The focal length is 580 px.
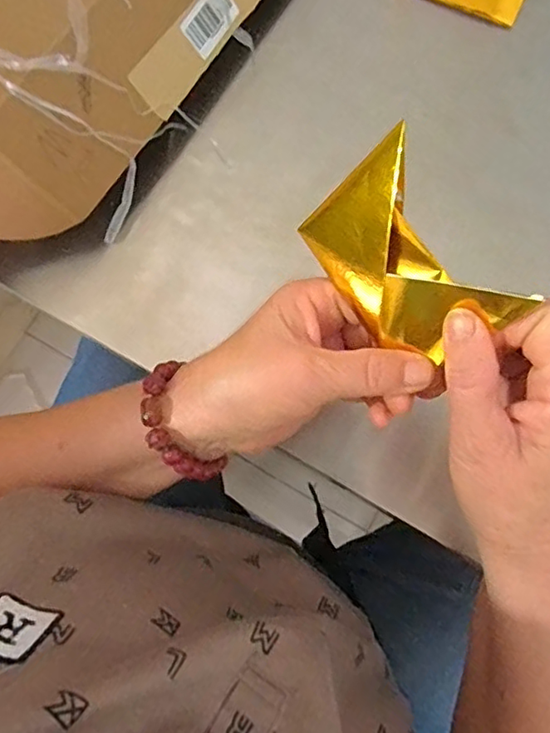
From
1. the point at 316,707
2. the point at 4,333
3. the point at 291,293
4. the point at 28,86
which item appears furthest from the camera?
the point at 4,333

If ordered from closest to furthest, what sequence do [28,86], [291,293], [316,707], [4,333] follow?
[316,707]
[291,293]
[28,86]
[4,333]

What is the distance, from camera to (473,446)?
0.252 metres

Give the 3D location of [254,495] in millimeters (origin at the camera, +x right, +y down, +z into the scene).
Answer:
(-36, 237, 1117)

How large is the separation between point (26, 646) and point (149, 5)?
362mm

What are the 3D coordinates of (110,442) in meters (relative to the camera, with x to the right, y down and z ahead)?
(-0.083, 0.037, 0.303)

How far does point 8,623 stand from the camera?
0.235m

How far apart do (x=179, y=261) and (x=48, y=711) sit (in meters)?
0.276

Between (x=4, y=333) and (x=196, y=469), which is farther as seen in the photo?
(x=4, y=333)

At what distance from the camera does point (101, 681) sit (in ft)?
0.715

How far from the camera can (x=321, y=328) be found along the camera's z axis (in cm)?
28.8

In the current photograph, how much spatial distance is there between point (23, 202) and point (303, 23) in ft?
0.853

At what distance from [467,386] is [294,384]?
0.249 ft

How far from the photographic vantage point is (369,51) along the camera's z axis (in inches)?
16.78

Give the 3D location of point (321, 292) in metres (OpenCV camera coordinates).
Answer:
(0.023, -0.038, 0.288)

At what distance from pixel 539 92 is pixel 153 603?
43.9cm

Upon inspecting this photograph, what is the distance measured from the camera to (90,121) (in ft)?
1.203

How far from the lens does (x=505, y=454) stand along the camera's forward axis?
24.7 cm

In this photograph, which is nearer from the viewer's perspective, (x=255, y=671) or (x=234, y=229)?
(x=255, y=671)

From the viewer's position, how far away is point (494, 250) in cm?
40.9

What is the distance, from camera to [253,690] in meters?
0.249

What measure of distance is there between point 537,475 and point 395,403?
0.070 metres

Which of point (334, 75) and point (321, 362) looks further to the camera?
point (334, 75)
